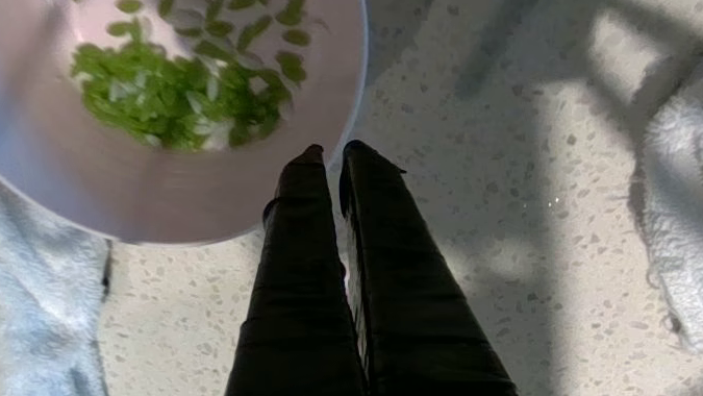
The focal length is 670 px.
(1) does the bowl near 18,60 exceed 40 cm in distance from the camera
Solution: No
(2) Give the depth of the point at 692,321 relative to the camera. Report lengths in centimeters.
Solution: 19.4 cm
(3) Am I right that the point at 132,17 is closer to the camera than the point at 568,337, or not?
Solution: Yes
